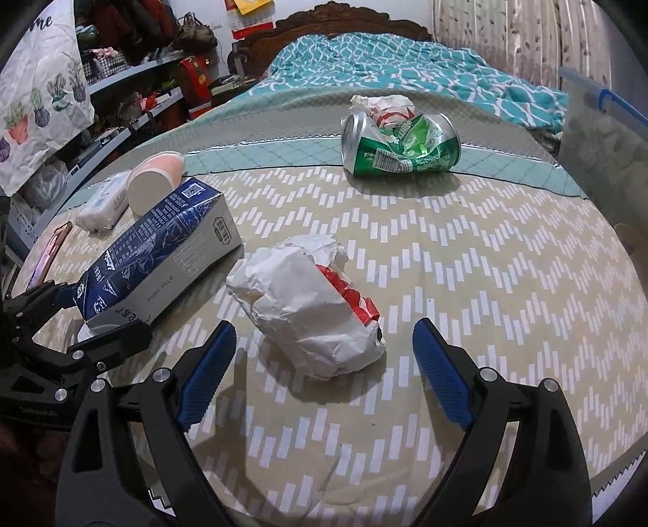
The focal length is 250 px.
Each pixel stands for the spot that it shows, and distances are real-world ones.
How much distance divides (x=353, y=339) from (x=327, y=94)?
0.51 metres

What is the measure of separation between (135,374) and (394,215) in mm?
212

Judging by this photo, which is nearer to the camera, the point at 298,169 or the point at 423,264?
the point at 423,264

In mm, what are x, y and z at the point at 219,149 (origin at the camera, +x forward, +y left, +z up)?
(322, 155, 164)

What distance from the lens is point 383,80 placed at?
0.51m

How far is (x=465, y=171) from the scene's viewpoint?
21.8 centimetres

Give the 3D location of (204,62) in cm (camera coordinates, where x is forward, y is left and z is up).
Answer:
(147.9, 104.7, 173.6)

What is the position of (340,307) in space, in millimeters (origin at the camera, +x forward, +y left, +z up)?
(87, -6, -17)

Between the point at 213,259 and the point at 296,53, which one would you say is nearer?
the point at 213,259

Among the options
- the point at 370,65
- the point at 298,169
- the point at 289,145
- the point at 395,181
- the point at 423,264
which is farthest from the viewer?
the point at 370,65

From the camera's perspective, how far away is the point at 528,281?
12.6 centimetres

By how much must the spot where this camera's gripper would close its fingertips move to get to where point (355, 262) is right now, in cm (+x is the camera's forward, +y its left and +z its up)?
(2.5, -1.8, 3.6)

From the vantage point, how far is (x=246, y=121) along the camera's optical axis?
1.415 ft

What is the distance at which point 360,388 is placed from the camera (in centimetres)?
10.5

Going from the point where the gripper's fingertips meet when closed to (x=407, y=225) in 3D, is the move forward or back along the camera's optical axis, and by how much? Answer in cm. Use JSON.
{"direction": "forward", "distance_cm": 4.0}

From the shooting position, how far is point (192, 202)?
13.4 centimetres

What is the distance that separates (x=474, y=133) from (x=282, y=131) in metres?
0.30

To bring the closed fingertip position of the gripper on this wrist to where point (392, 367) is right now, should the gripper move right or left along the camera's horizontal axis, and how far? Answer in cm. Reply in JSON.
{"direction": "right", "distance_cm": 3.2}

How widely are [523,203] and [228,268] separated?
0.863 feet

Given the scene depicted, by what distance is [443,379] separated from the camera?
0.242 ft

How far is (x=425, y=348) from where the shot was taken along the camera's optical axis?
0.09 metres

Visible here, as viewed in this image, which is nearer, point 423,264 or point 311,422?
point 311,422

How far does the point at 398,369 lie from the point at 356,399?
0.081 feet

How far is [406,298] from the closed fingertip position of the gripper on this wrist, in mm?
47

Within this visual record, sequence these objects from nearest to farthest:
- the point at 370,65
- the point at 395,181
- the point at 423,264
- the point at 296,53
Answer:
the point at 423,264 < the point at 395,181 < the point at 370,65 < the point at 296,53

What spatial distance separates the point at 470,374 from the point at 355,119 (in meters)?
0.20

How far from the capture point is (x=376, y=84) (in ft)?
1.56
